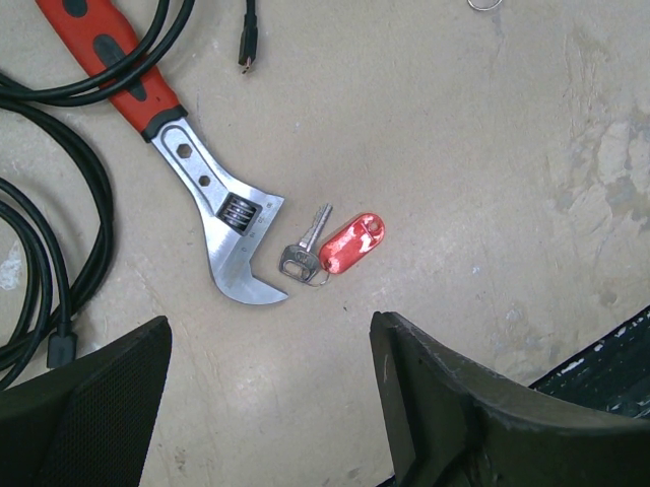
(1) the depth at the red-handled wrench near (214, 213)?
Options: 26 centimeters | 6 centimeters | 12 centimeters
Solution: 26 centimeters
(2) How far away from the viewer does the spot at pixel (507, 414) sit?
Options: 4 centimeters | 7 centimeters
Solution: 7 centimeters
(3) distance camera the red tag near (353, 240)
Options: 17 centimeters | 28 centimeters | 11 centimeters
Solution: 28 centimeters
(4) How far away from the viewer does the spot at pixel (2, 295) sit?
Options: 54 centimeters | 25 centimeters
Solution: 25 centimeters
